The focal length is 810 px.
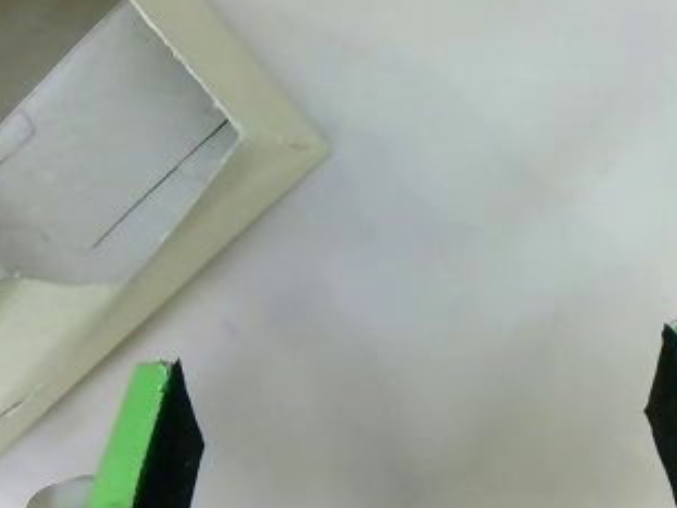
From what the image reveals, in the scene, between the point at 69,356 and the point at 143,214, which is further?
the point at 143,214

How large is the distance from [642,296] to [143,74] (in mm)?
170

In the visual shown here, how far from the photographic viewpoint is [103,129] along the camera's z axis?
0.832 feet

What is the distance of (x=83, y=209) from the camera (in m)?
0.257

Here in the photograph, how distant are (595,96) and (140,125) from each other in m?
0.142

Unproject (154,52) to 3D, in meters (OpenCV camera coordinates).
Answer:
(-0.060, -0.064, 0.248)

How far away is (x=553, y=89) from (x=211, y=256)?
0.114m

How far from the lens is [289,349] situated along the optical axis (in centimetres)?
24.7

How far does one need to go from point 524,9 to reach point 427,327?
99 mm

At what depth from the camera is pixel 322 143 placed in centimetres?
23.5

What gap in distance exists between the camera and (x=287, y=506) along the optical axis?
0.251m

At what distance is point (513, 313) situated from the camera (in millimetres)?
233

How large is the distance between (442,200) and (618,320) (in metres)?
0.063

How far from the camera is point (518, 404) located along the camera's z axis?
0.770 feet

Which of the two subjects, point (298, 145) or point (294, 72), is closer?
point (298, 145)

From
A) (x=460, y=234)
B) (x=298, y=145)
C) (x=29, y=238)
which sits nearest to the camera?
(x=298, y=145)

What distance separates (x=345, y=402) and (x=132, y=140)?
4.19 inches

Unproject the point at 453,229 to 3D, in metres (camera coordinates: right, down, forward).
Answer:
(0.034, -0.007, 0.235)

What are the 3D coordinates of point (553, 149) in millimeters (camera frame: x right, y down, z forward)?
(63, -30, 228)

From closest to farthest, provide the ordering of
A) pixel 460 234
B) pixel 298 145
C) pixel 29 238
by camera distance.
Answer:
pixel 298 145 → pixel 460 234 → pixel 29 238

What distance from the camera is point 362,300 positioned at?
0.242 metres

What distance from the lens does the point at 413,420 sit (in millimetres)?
241
